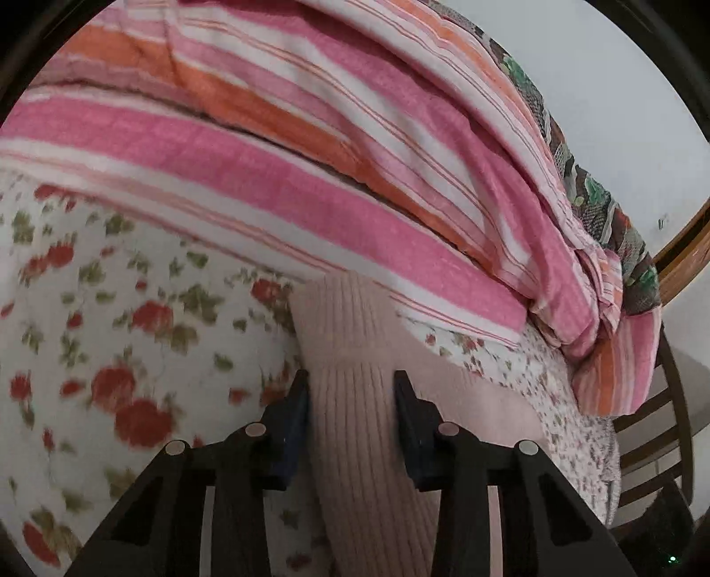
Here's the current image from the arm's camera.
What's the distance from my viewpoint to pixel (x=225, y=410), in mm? 101 mm.
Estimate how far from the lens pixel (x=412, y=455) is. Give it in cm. 7.7 cm.
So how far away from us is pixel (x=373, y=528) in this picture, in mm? 75 mm.
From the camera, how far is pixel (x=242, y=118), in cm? 15.5 cm.
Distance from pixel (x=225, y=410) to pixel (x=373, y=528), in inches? 3.0 in.
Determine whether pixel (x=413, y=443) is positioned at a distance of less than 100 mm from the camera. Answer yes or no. Yes.
